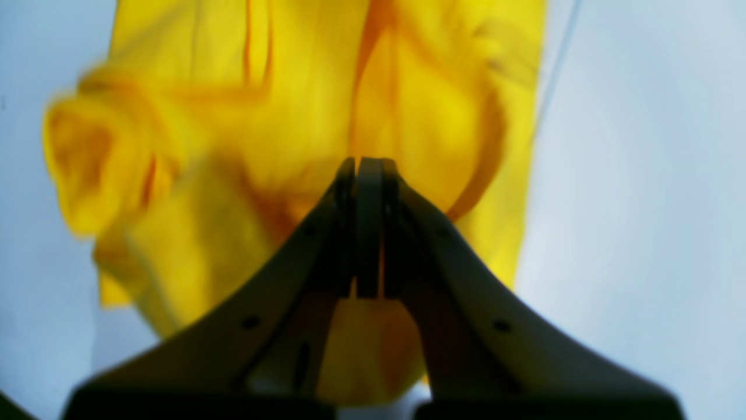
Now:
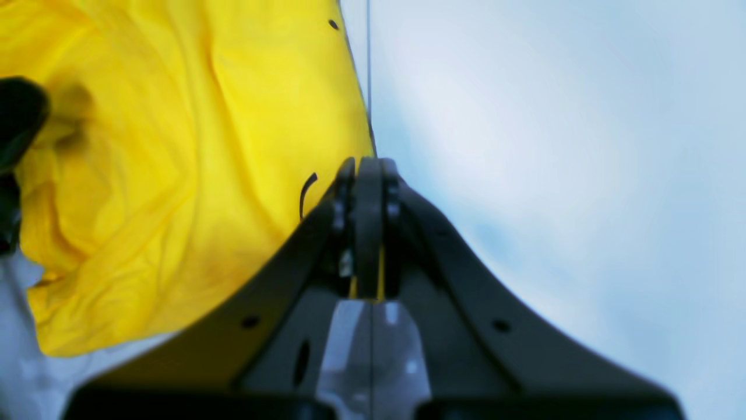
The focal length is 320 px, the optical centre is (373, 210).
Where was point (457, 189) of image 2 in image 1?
[560, 289]
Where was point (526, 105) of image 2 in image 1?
[661, 232]
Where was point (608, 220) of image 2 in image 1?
[680, 355]
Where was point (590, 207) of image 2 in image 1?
[670, 340]
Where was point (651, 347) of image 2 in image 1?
out of view
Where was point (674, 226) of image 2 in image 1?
[729, 374]
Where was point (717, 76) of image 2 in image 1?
out of view
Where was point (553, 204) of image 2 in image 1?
[641, 328]
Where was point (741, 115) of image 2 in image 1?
out of view
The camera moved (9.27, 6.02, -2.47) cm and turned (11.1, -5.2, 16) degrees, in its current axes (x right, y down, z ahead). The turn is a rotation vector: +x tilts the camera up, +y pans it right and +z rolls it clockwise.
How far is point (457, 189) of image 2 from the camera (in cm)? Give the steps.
Same point in image 1: (560, 289)
Lens distortion: small
Corrected for the turn = (560, 289) rotated by (-11.1, 5.2, -16) degrees = (639, 298)
Shift in x = 639 - 457 = 182 px
Pixels from centre = 639 - 373 = 266 px
Depth = (focal length × move right - pixels from centre × move ahead) / shift = (320 × 9.27 - 266 × (-2.47)) / 182 = (2966.4 - (-657.02)) / 182 = 3623.42 / 182 = 19.9 cm
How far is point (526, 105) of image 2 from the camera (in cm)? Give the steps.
Same point in image 1: (661, 232)
Lens distortion: small
Corrected for the turn = (661, 232) rotated by (-11.1, 5.2, -16) degrees = (724, 206)
Shift in x = 724 - 526 = 198 px
Pixels from centre = 724 - 373 = 351 px
Depth = (focal length × move right - pixels from centre × move ahead) / shift = (320 × 9.27 - 351 × (-2.47)) / 198 = (2966.4 - (-866.97)) / 198 = 3833.37 / 198 = 19.4 cm
